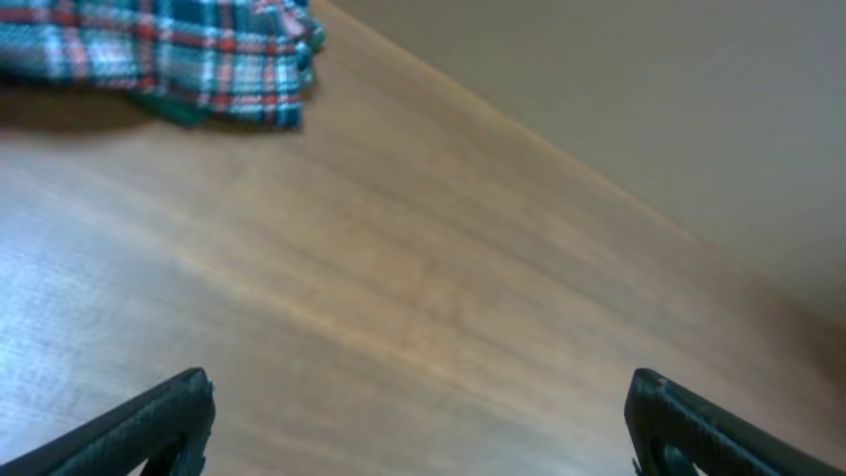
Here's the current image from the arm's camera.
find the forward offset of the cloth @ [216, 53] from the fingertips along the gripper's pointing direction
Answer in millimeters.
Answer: ~251 mm
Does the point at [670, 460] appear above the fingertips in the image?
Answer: no
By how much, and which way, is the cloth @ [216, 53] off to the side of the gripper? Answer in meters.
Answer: left by 0.144 m
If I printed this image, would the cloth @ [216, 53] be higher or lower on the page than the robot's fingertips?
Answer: higher
